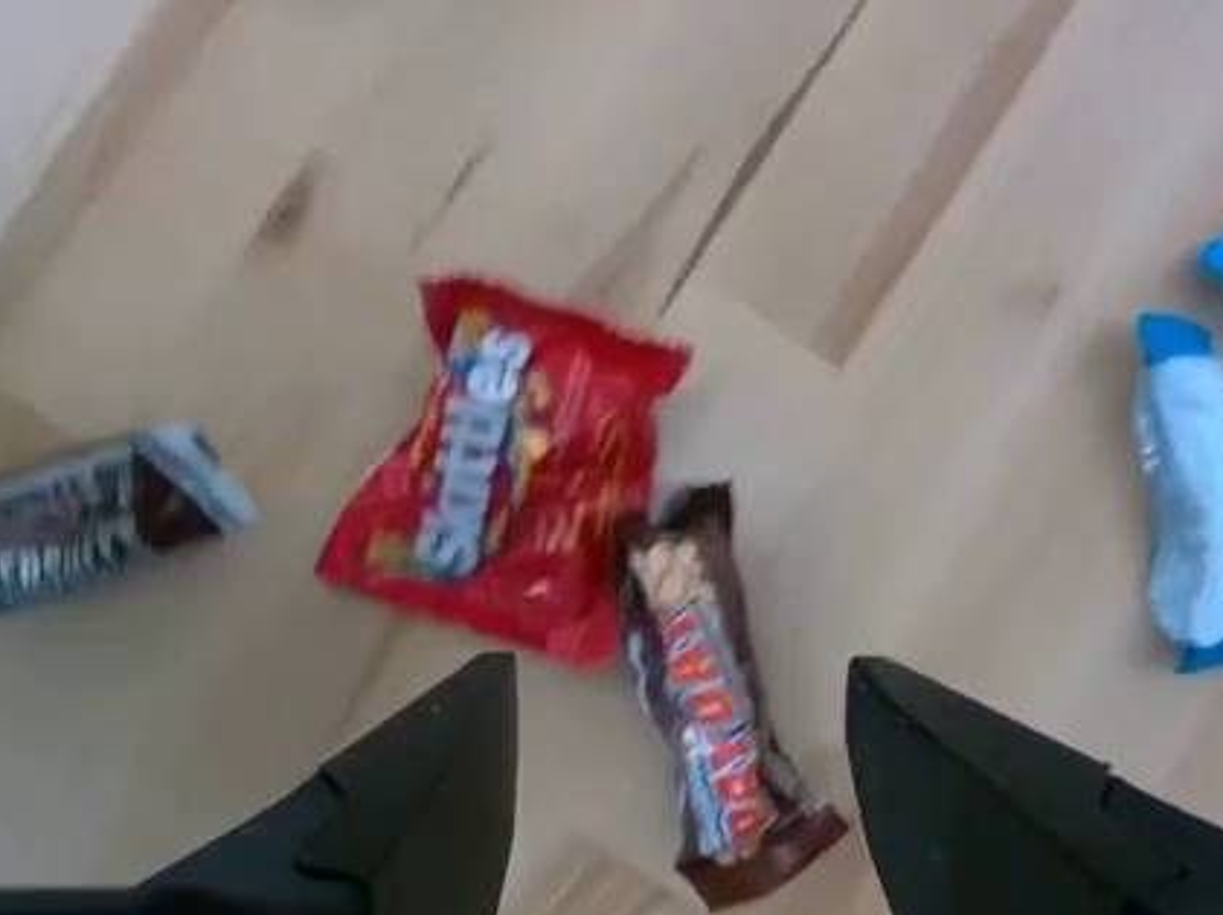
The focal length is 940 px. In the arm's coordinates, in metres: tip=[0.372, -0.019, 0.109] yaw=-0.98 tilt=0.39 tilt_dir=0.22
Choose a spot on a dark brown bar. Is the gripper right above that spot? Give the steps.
Dark brown bar: at (713, 698)
Where the gripper would land: (580, 621)
Error right in the image ≈ 0.027 m
Error up in the image ≈ -0.016 m
Image right, in the arm's axes = (cos(yaw), sin(yaw)) = (cos(-0.98), sin(-0.98)) = (0.557, -0.830)
Image up, in the arm's axes = (-sin(yaw), cos(yaw)) = (0.830, 0.557)
Move = error right · image right + error up · image up = 0.027 · (0.557, -0.830) + (-0.016) · (0.830, 0.557) = (0.002, -0.031) m
Target = tip + move = (0.372, -0.019) + (0.002, -0.031) = (0.374, -0.050) m
Length of the move = √(0.002² + (-0.031)²) = 0.031 m
Lined up (within 0.02 m)? 0.031 ≥ 0.02, so no
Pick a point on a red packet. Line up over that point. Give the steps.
Red packet: at (486, 463)
Where the gripper would land: (580, 621)
Error right in the image ≈ -0.021 m
Error up in the image ≈ 0.036 m
Image right, in the arm's axes = (cos(yaw), sin(yaw)) = (cos(-0.98), sin(-0.98)) = (0.557, -0.830)
Image up, in the arm's axes = (-sin(yaw), cos(yaw)) = (0.830, 0.557)
Move = error right · image right + error up · image up = -0.021 · (0.557, -0.830) + 0.036 · (0.830, 0.557) = (0.018, 0.037) m
Target = tip + move = (0.372, -0.019) + (0.018, 0.037) = (0.390, 0.018) m
Length of the move = √(0.018² + 0.037²) = 0.041 m
Already lined up (within 0.02 m)? 0.041 ≥ 0.02, so no
